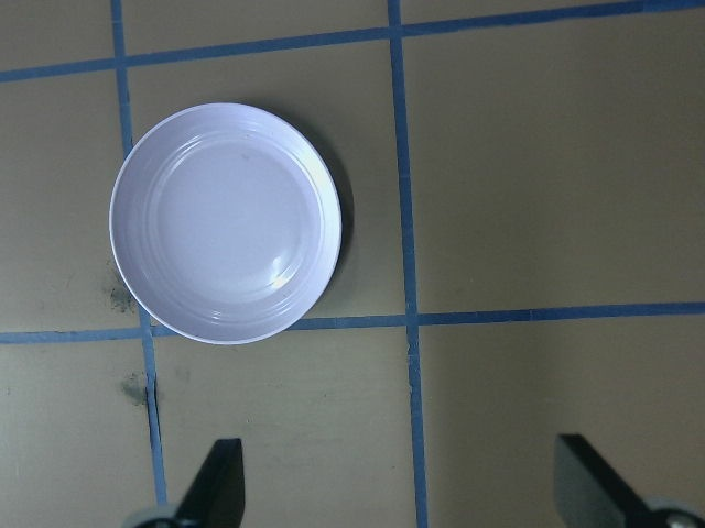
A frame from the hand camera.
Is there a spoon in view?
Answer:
no
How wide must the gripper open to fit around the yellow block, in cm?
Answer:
I can't spot any yellow block.
